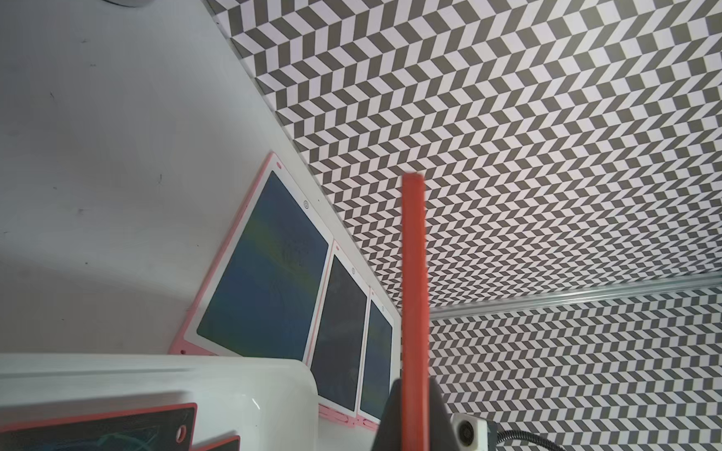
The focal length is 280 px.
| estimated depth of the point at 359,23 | 0.372 m |
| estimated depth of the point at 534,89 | 0.384 m |
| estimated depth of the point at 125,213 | 0.262 m |
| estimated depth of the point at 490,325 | 0.820 m |
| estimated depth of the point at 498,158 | 0.469 m |
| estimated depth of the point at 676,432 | 0.527 m |
